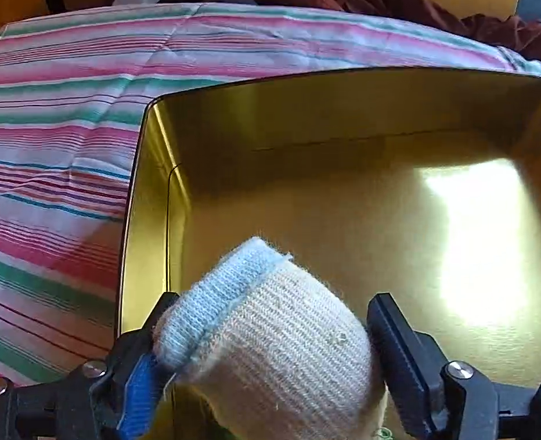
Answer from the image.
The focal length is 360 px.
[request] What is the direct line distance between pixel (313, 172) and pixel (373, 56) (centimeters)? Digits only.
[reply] 14.8
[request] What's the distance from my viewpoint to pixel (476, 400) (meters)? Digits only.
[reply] 0.062
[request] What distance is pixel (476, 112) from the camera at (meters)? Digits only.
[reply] 0.205
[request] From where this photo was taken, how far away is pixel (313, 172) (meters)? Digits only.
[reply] 0.203
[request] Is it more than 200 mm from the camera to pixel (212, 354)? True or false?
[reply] False
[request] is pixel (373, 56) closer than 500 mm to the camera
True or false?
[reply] True
